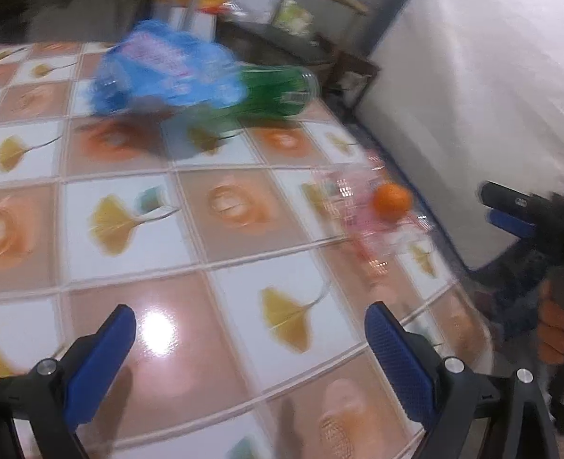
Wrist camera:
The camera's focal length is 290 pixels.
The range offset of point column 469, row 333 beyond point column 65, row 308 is 140 millimetres.
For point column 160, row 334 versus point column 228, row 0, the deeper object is point column 228, row 0.
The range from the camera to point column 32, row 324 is 114 millimetres.
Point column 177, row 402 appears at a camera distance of 132 millimetres.
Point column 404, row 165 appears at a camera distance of 1550 millimetres.
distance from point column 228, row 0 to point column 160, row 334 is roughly 2044 millimetres
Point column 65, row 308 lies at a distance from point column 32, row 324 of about 25 millimetres.
